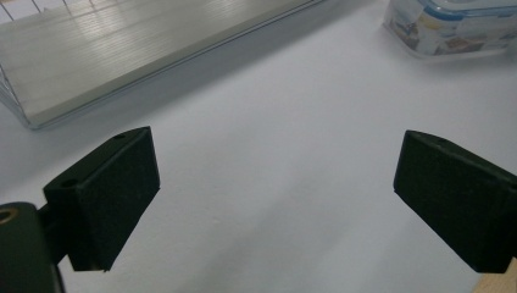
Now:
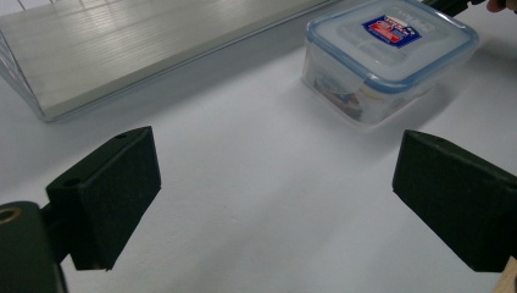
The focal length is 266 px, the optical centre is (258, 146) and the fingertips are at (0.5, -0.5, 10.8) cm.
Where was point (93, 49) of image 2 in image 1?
[79, 56]
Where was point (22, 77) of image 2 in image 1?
[8, 86]
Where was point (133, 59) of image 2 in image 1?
[120, 64]
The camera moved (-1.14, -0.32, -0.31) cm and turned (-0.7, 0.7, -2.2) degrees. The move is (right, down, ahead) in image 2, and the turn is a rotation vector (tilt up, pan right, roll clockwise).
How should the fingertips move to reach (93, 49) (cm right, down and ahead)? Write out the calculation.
In image 1: (79, 56)
Lens distortion: small
Without the rotation = (79, 56) rotated by (0.7, -0.7, 2.2) degrees = (77, 45)
Disparity in x = 77 - 93 = -16 px
Pixels from centre = 77 - 258 = -181 px
Depth = (focal length * move right - pixels from centre * move ahead) / disparity = (266 * (-1.14) - (-181) * (-0.31)) / (-16) = (-303.24 - 56.11) / (-16) = -359.35 / (-16) = 22.5 cm
Right of the camera ~ -14.2 cm
Down from the camera ~ -8.3 cm
Offset = (right, down, depth) - fingertips = (-14.2, -8.3, 22.5) - (0.5, -0.5, 10.8) = (-14.7, -7.8, 11.7) cm
Between the fingers? no
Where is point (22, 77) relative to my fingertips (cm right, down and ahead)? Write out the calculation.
In image 1: (8, 86)
Lens distortion: small
Without the rotation = (8, 86) rotated by (0.7, -0.7, 2.2) degrees = (4, 72)
Disparity in x = 4 - 22 = -18 px
Pixels from centre = 4 - 258 = -254 px
Depth = (focal length * move right - pixels from centre * move ahead) / disparity = (266 * (-1.14) - (-254) * (-0.31)) / (-18) = (-303.24 - 78.74) / (-18) = -381.98 / (-18) = 21.2 cm
Right of the camera ~ -19.1 cm
Down from the camera ~ -5.6 cm
Offset = (right, down, depth) - fingertips = (-19.1, -5.6, 21.2) - (0.5, -0.5, 10.8) = (-19.6, -5.1, 10.4) cm
Between the fingers? no
